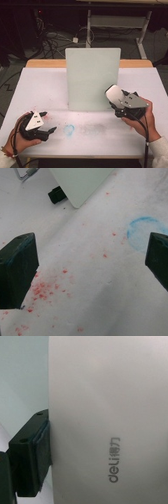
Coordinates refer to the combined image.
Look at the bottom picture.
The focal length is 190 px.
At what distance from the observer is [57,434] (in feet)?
0.293

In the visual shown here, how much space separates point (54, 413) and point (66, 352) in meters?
0.027

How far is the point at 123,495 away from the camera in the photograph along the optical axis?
0.089 metres

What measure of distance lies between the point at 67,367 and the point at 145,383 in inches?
1.35

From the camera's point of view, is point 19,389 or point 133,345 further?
point 19,389

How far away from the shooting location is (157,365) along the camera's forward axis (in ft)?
0.249

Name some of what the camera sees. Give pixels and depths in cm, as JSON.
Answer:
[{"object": "board", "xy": [15, 364], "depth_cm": 20.9}]

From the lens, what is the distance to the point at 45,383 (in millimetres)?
191

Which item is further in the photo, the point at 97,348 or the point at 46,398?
the point at 46,398

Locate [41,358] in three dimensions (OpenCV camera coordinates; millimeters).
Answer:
(-42, -62, 191)

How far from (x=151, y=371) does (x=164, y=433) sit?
0.028m

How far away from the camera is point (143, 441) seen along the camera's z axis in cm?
8.2

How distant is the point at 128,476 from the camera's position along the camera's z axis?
0.087 metres

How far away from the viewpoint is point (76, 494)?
94 mm

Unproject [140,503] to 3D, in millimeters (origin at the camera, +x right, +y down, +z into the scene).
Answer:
(28, 41, 90)

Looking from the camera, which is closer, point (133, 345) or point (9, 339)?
point (133, 345)

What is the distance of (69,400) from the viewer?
84 millimetres

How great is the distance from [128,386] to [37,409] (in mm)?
137
